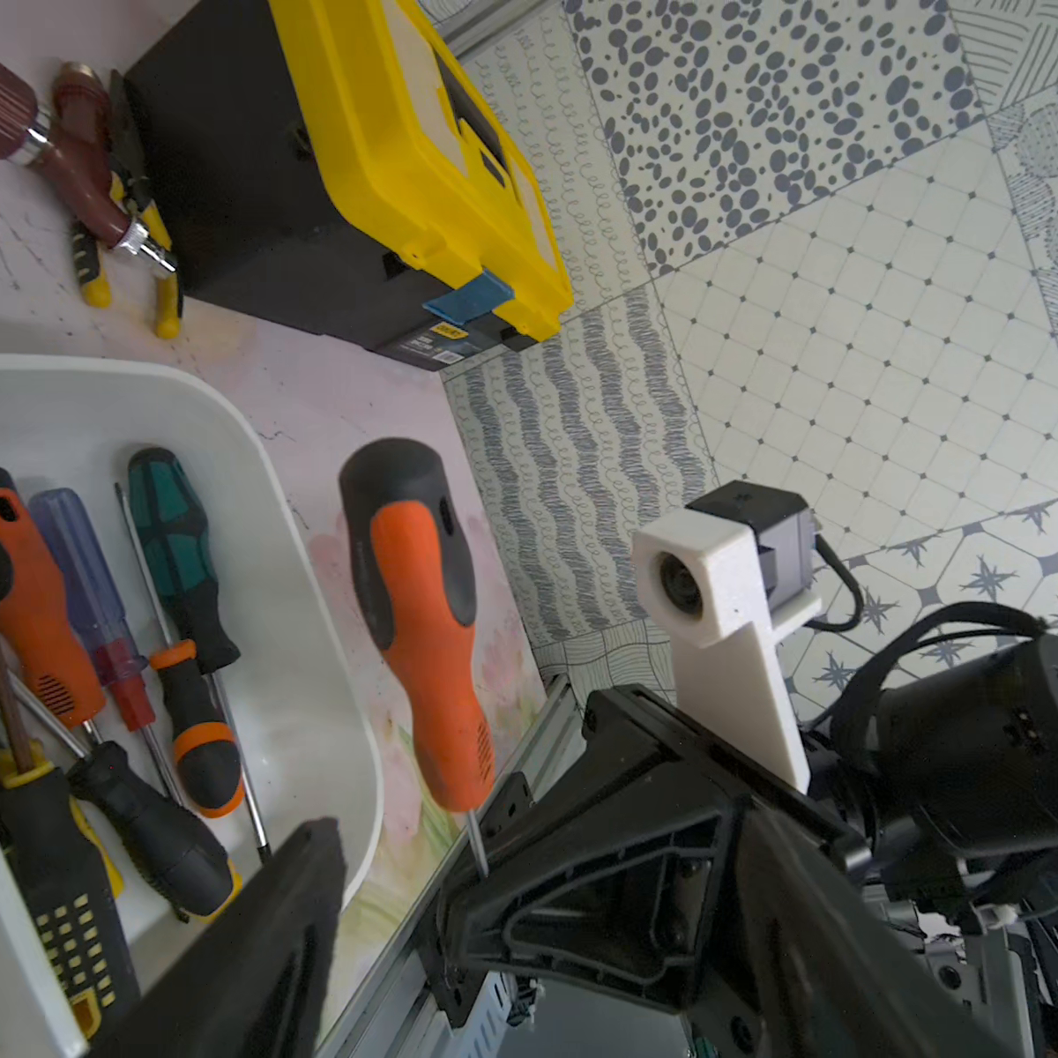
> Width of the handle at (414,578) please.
Roughly 0.022 m.
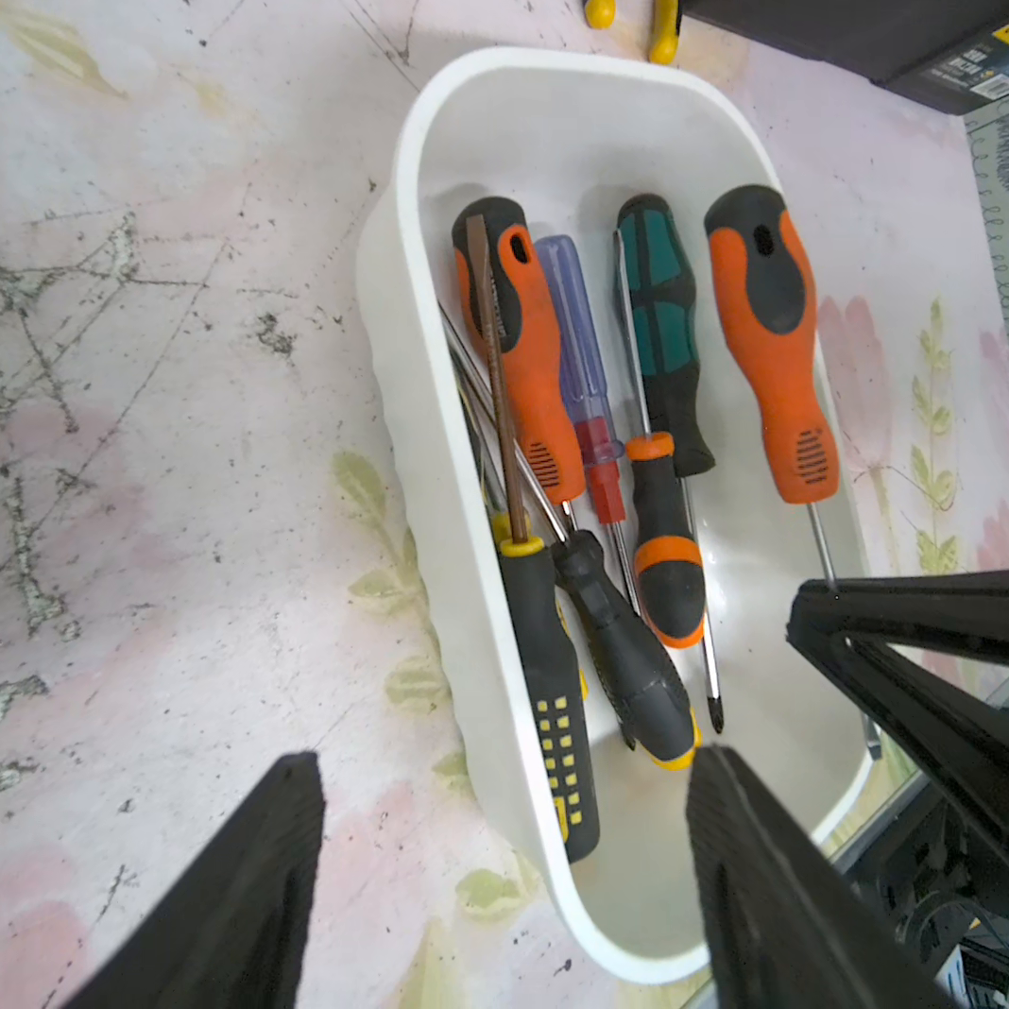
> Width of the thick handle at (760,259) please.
Roughly 0.022 m.
